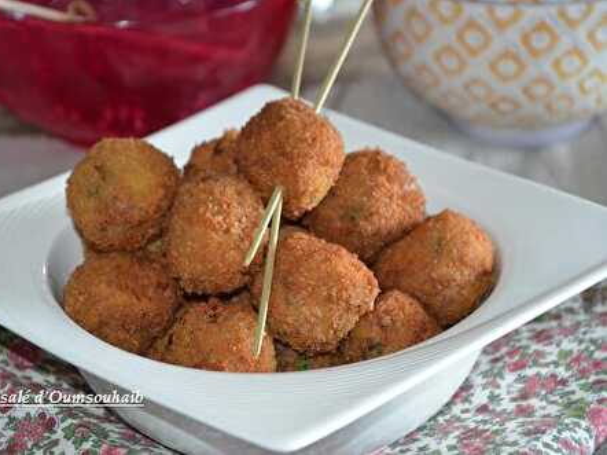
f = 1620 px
> What does the fried croquette seen at (316, 292) measure across (centimetres)? A rough figure will do. Return JSON.
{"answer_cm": 4}
> How far away from the viewer does the fried croquette seen at (316, 292) sit (centimetres)? A rough figure will do. Return JSON.
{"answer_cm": 50}
> How far away from the viewer does the wooden skewer seen at (268, 278) sit (centimetres)? A rough figure will do. Return JSON.
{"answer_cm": 49}
